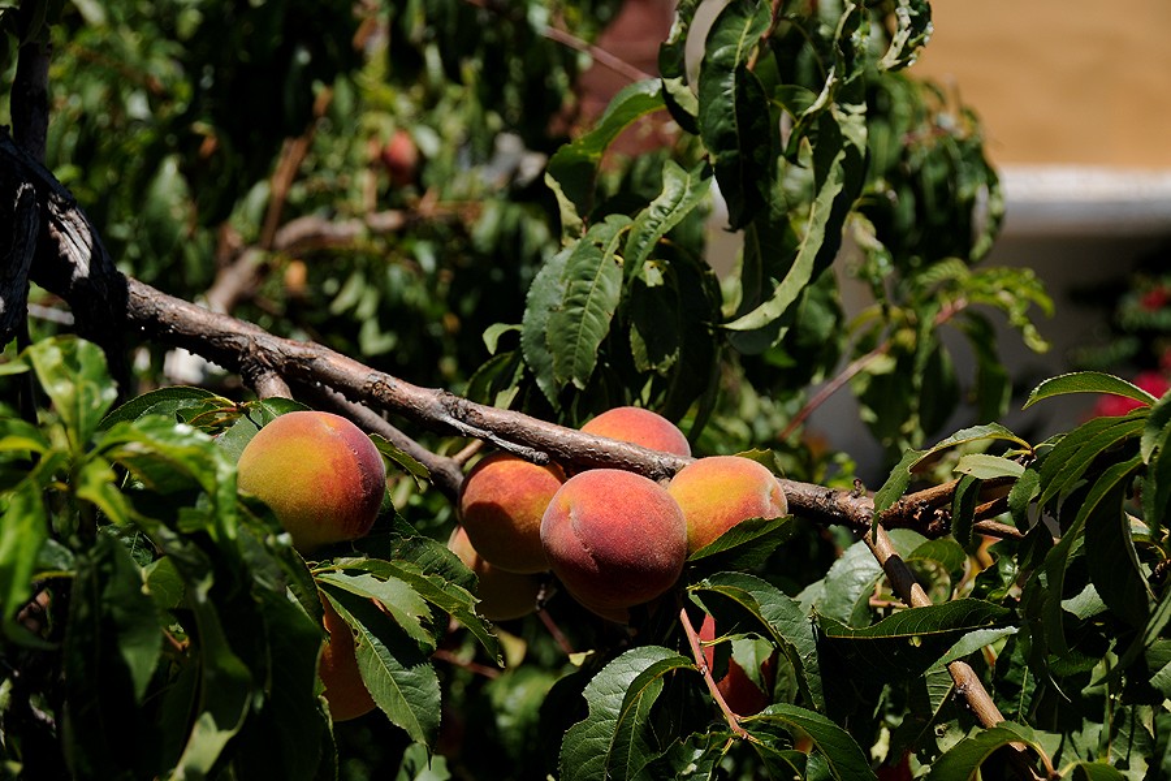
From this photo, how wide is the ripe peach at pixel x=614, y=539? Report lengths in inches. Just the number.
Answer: 2.7
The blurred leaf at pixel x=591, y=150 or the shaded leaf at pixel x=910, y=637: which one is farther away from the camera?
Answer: blurred leaf
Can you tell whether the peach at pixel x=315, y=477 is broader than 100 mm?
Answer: No
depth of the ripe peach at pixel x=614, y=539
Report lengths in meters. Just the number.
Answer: 0.829
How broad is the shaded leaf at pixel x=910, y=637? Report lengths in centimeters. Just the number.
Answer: 2.9
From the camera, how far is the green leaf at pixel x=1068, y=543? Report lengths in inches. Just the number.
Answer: 30.2
